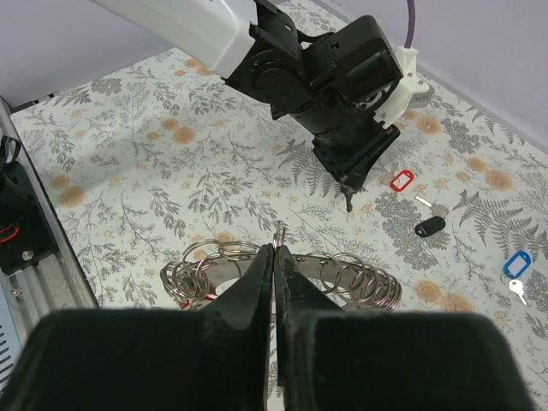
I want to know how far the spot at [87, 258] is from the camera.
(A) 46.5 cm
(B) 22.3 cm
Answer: (A) 46.5 cm
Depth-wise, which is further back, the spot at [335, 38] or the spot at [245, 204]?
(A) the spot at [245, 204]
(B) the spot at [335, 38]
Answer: (A) the spot at [245, 204]
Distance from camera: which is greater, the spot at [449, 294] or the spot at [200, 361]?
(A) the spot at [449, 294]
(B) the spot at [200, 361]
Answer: (A) the spot at [449, 294]
